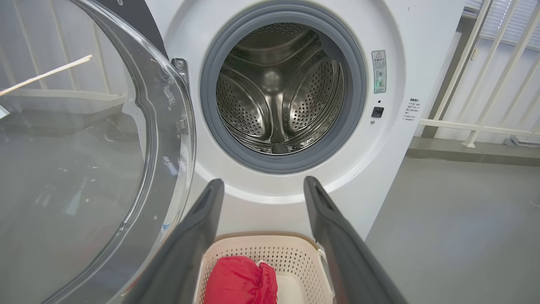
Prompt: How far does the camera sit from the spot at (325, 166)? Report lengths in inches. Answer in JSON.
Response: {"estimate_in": 18.6}

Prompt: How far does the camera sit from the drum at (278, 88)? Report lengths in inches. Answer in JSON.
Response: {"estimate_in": 27.1}

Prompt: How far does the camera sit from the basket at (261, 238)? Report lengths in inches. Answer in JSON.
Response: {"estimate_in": 20.0}

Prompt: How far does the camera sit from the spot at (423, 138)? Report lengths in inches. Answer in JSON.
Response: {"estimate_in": 50.2}

